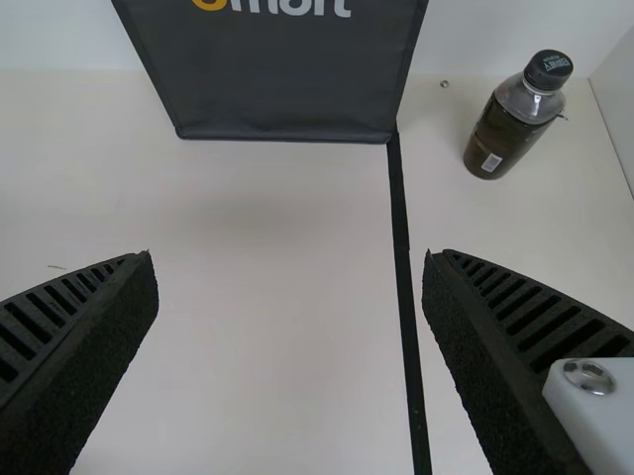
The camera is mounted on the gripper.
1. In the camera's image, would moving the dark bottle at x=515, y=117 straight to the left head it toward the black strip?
yes
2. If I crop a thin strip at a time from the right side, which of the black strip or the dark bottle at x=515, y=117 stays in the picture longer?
the black strip
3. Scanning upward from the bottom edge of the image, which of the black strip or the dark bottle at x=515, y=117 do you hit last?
the dark bottle
